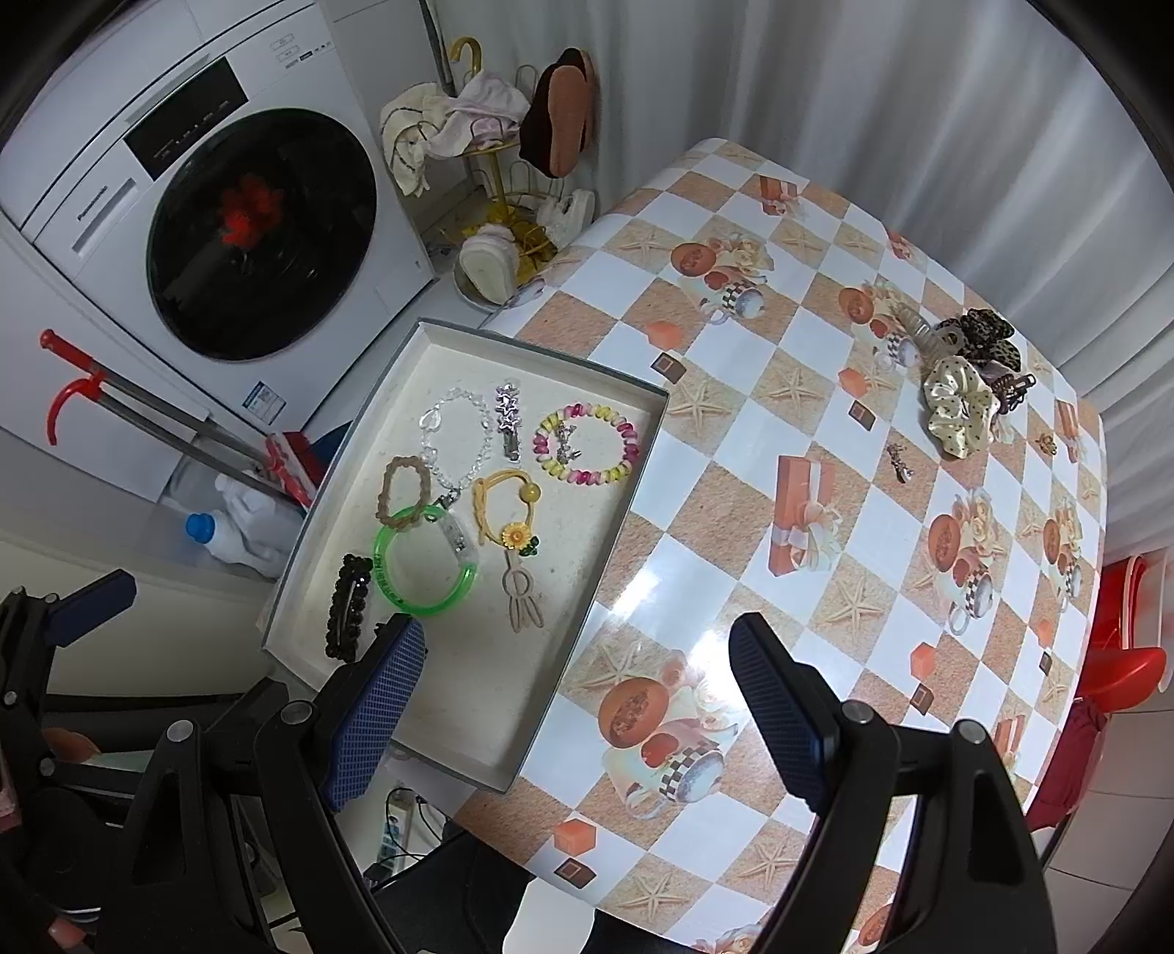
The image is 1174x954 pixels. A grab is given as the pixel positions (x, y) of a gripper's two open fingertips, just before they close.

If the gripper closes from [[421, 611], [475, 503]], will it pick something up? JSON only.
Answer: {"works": false, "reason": "slips"}

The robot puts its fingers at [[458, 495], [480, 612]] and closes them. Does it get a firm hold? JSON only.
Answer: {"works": false, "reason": "slips"}

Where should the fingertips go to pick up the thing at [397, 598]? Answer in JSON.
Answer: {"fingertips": [[400, 617], [446, 501]]}

